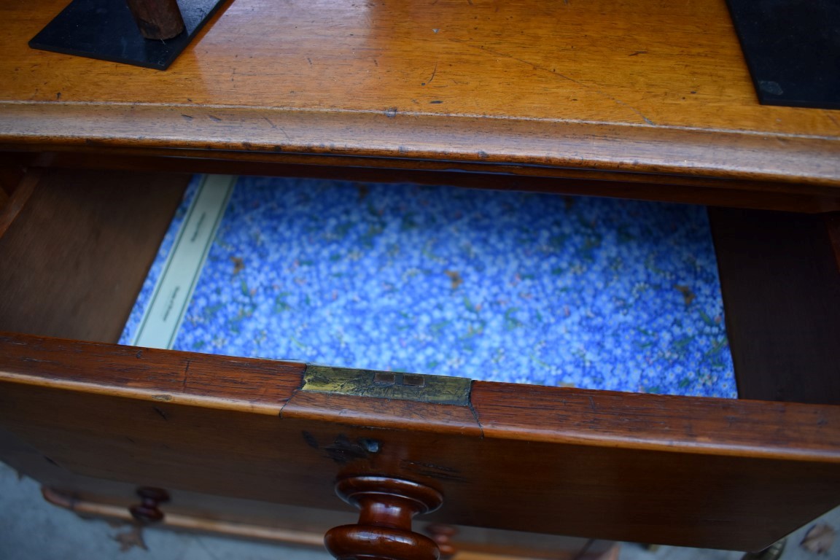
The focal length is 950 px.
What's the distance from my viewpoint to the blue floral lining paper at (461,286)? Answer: about 639 millimetres
